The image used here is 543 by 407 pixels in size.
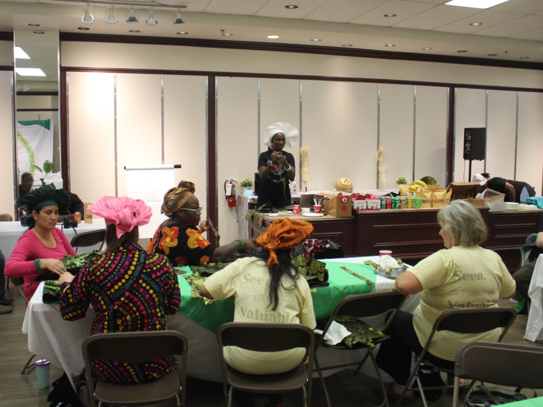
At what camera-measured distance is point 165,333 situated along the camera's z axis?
2122 mm

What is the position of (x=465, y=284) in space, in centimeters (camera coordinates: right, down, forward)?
(103, 43, 265)

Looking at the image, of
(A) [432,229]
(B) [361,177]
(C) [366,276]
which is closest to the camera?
(C) [366,276]

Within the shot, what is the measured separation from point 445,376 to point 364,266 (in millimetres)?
921

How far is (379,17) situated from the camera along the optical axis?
6.98 meters

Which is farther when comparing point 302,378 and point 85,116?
point 85,116

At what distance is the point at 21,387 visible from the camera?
3256 millimetres

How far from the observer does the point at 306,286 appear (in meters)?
2.49

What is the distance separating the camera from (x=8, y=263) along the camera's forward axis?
3150 millimetres

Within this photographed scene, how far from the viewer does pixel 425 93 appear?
8.92 meters

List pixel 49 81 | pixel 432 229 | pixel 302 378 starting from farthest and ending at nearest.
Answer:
1. pixel 49 81
2. pixel 432 229
3. pixel 302 378

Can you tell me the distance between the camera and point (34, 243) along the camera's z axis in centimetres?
335

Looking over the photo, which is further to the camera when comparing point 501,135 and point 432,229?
point 501,135

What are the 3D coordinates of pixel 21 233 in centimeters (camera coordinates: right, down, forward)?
(-256, 30, 516)

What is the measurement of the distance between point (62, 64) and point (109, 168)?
1611 mm

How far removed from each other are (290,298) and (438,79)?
7678mm

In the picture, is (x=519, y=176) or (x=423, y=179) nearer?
(x=423, y=179)

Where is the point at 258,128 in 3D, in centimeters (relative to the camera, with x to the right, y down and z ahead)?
(-20, -121, 806)

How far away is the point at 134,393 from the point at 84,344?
0.33 m

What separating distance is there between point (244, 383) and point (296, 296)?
0.47 metres

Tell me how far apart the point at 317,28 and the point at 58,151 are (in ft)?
13.6

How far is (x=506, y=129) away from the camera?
9.52 meters

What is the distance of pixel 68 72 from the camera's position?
7.26 metres
